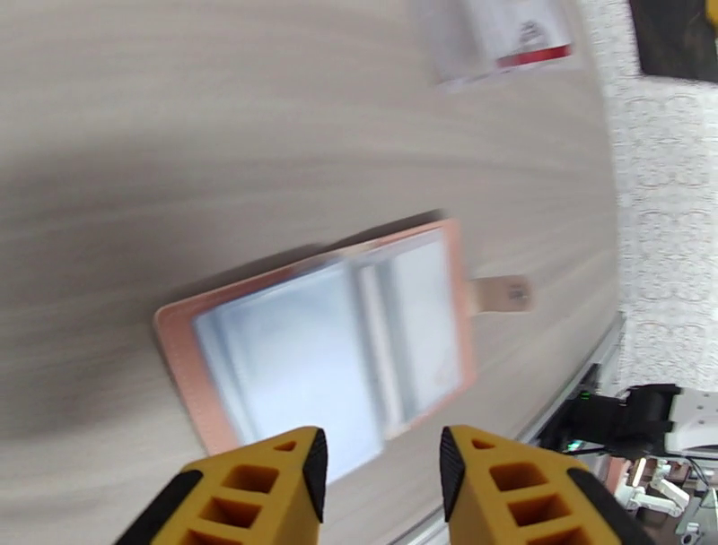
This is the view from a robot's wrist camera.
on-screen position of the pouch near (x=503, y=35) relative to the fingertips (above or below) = above
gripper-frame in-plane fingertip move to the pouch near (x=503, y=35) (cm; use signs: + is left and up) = -8.6, 12.6
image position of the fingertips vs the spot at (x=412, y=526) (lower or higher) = higher
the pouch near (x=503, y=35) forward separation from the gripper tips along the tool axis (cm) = 19.0
